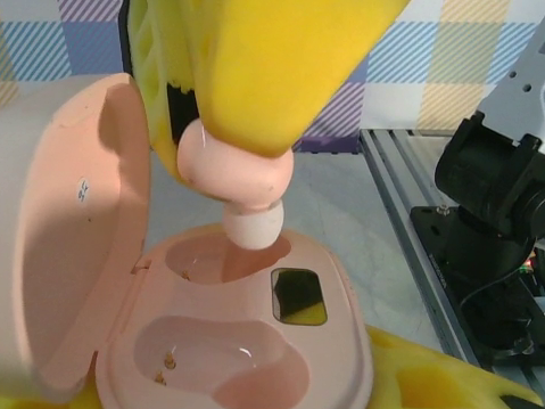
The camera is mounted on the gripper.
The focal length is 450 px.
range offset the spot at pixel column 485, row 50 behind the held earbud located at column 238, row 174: 578 millimeters.
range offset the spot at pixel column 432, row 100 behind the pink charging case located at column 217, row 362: 626 millimeters.
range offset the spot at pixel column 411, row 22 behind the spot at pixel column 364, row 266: 166 millimeters.
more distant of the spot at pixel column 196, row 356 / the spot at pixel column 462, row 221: The spot at pixel column 462, row 221.
